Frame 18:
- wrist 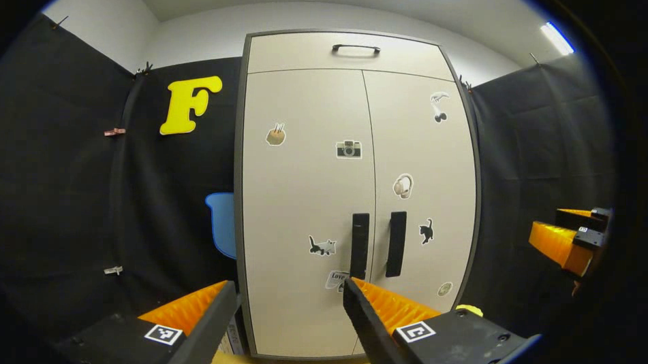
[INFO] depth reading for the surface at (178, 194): 75 cm
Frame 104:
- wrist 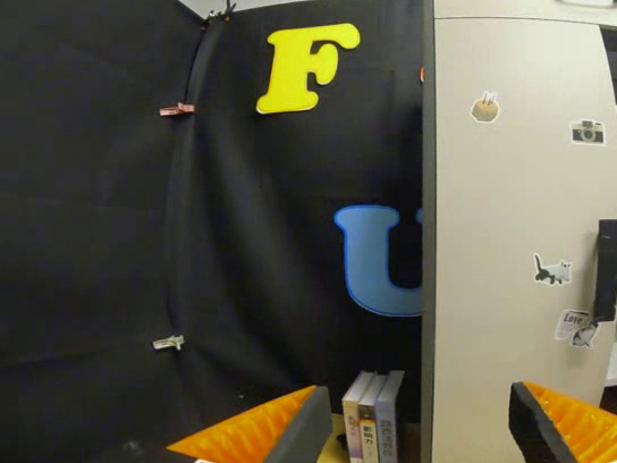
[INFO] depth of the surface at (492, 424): 42 cm
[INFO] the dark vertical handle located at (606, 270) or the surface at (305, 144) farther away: the surface at (305, 144)
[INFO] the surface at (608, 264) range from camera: 31 cm
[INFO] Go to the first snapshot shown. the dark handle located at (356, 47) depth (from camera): 43 cm
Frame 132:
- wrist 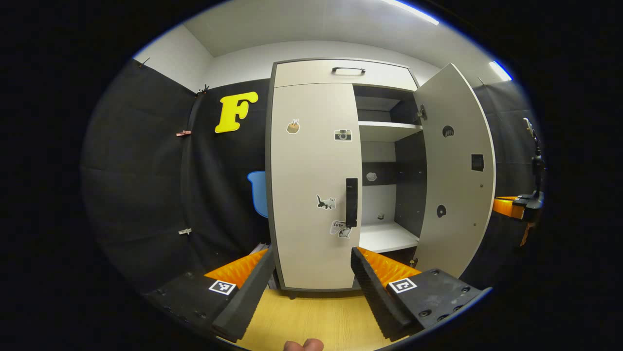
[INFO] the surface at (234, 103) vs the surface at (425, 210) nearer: the surface at (425, 210)
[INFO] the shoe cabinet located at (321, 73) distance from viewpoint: 41 cm
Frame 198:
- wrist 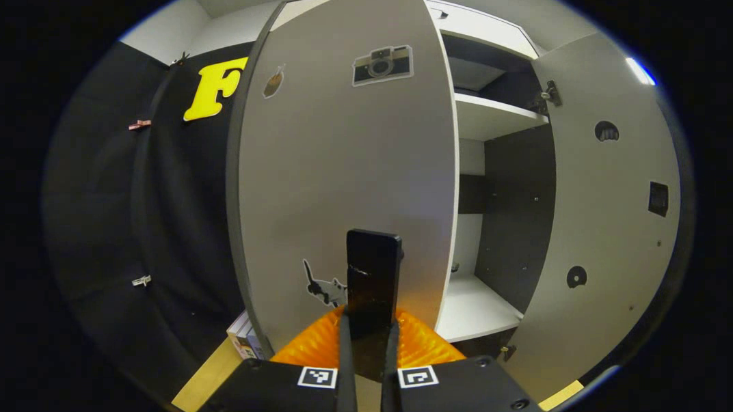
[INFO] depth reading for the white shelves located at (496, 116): 31 cm
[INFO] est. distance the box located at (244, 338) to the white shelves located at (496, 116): 76 cm
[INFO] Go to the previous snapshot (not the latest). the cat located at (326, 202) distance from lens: 42 cm
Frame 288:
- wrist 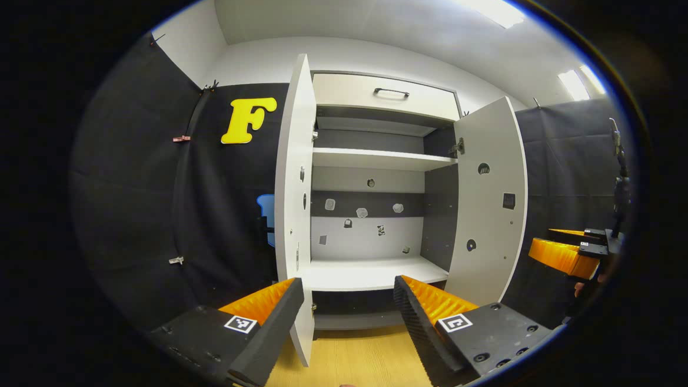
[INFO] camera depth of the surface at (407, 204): 81 cm
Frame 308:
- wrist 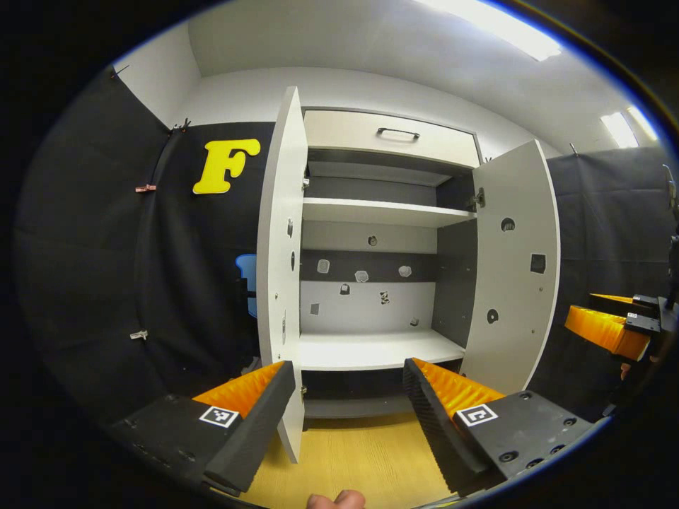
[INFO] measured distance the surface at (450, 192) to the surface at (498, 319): 49 cm
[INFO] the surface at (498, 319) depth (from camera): 41 cm
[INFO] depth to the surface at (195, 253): 83 cm
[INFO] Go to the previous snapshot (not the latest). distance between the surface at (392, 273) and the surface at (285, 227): 52 cm
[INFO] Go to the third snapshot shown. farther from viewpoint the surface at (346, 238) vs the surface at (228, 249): the surface at (228, 249)
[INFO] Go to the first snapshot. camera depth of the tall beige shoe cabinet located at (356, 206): 40 cm
